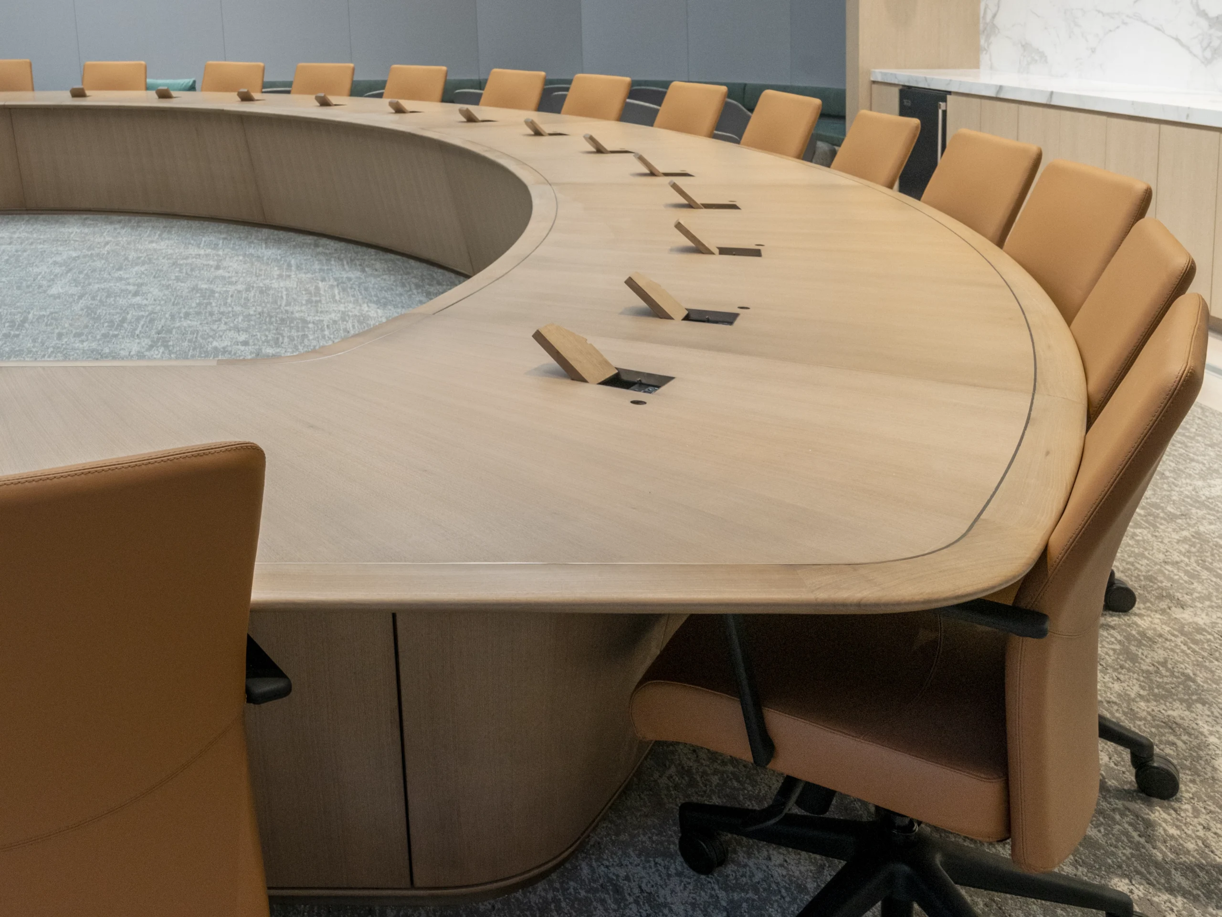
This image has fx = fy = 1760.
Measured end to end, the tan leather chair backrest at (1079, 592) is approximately 0.69 meters.
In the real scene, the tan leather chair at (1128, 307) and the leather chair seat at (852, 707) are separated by 0.80 meters, point to point.
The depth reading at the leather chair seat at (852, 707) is 2.21 meters.
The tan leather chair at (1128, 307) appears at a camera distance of 2.58 meters.
